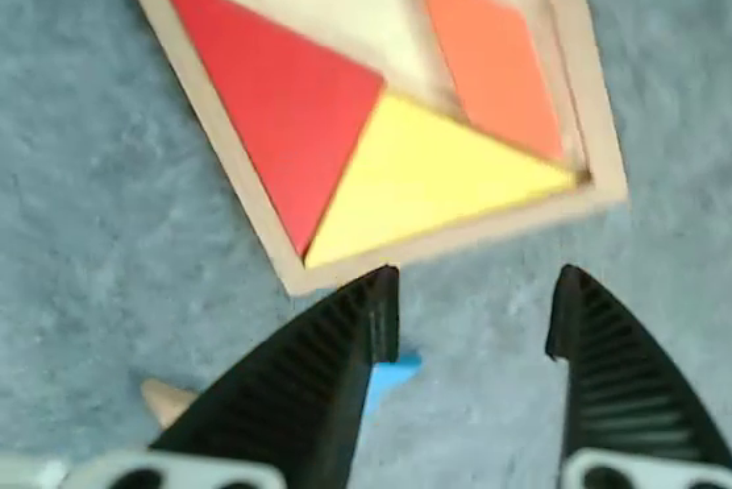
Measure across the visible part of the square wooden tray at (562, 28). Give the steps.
True size ≈ 12.2 cm
Opposite edges: (197, 118), (587, 5)
Size in the image = sqrt((587 - 197)^2 + (118 - 5)^2) = 406 px
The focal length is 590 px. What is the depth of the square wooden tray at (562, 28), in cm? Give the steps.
Distance = focal length * true size / size in the image = 590 * 12.2 / 406 = 17.7 cm
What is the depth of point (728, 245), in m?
0.211
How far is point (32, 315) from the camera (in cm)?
21.8
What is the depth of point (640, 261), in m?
0.213
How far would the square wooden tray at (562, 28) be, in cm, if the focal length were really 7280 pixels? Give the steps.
Distance = focal length * true size / size in the image = 7280 * 12.2 / 406 = 218.8 cm
